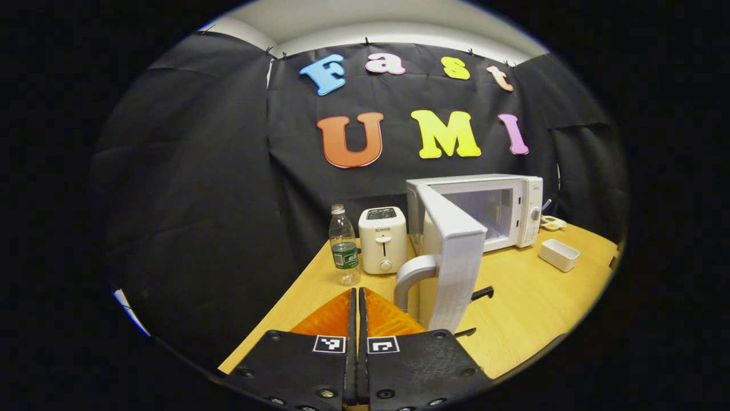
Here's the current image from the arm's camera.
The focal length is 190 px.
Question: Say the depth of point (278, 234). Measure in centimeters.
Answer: I'd say 75.4 centimeters.

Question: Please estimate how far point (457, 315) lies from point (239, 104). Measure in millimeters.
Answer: ~989 millimeters

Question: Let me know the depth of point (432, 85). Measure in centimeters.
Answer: It's about 72.9 centimeters away.

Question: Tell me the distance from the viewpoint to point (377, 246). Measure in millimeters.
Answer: 417 millimeters or so.

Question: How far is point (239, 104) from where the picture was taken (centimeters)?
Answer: It's about 54.7 centimeters away.

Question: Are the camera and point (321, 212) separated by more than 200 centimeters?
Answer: No.

